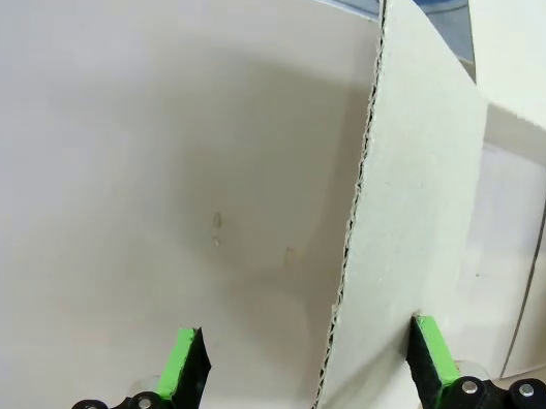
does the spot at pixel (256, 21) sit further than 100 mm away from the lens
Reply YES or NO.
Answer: YES
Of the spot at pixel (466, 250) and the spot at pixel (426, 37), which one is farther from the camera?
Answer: the spot at pixel (466, 250)
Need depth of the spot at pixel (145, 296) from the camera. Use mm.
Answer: ~248 mm
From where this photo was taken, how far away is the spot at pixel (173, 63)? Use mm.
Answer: ~236 mm
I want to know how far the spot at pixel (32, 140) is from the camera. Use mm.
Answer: ~217 mm
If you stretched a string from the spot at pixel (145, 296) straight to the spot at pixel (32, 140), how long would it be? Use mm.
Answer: ~136 mm
